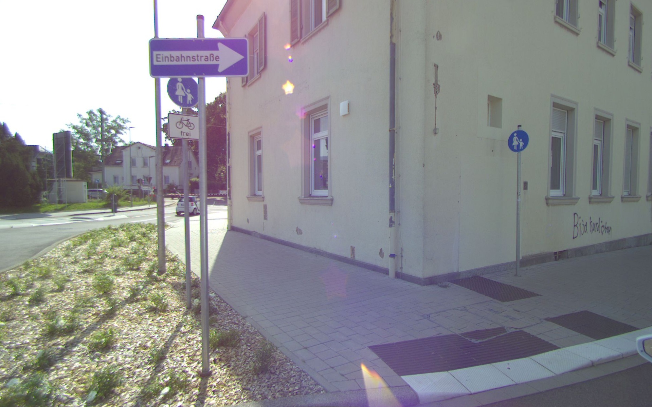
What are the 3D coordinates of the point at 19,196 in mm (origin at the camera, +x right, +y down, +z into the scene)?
(-25410, -728, 27462)

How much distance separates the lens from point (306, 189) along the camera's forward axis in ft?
29.6

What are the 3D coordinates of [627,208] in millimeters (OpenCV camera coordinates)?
(9883, 66, 11055)

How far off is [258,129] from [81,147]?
78.5 meters

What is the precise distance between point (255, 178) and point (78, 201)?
1152 inches

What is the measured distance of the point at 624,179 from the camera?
11313 mm

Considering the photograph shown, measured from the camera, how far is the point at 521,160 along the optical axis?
7.08 m

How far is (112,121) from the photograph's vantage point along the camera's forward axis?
72.6m

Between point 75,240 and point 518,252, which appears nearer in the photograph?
point 518,252

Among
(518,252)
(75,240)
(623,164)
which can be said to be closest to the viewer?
(518,252)

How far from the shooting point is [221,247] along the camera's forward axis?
9550 mm

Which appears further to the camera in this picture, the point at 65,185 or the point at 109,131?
the point at 109,131

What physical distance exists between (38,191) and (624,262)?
131 feet

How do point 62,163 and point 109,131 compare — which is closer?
point 62,163

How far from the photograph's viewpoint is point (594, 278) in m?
6.16

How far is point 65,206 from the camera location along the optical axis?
30.3 metres

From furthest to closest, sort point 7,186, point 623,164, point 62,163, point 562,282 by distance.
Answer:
point 62,163 > point 7,186 > point 623,164 > point 562,282

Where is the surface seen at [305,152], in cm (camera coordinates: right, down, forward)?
(-62, -139, 898)

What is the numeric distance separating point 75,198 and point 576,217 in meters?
41.1

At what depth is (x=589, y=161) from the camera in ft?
32.4

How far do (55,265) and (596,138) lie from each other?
13.8 metres

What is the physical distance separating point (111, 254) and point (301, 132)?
17.9 feet

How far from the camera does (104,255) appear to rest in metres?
7.67
